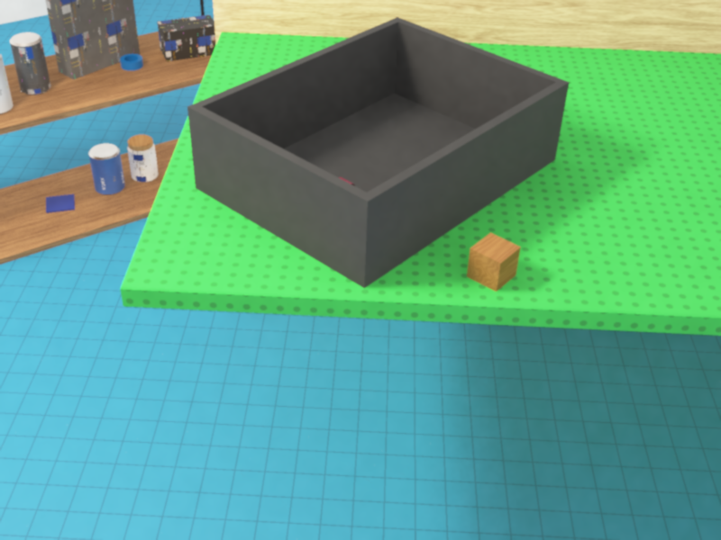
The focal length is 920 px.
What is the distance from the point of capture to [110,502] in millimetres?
1587

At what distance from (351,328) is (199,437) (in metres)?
0.419

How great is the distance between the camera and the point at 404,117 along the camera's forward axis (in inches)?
54.20

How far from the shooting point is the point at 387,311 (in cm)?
105.4

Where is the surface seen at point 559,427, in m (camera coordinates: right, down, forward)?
(0.377, 0.299, 1.754)

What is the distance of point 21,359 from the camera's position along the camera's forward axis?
1858 mm

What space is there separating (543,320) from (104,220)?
1.439 m

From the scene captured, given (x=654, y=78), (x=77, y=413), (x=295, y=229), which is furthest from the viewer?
(x=77, y=413)

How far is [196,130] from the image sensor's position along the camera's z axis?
1152mm

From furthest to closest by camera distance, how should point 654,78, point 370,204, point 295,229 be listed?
point 654,78
point 295,229
point 370,204

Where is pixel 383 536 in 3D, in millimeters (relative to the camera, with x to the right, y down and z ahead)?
(39, 448, 1547)

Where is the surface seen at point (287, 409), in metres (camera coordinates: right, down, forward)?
(-0.141, 0.267, 1.771)

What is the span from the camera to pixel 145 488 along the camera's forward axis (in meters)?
1.613

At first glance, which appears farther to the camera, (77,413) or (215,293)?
(77,413)

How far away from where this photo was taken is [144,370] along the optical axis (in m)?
1.843

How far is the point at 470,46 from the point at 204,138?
1.351 ft

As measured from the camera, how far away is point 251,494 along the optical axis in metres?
1.609

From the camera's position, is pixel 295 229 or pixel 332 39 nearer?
pixel 295 229

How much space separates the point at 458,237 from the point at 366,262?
160mm

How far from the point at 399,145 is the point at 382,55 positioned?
0.512ft

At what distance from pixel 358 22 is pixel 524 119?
521 millimetres

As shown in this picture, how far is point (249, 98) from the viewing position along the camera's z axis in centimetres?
119.9
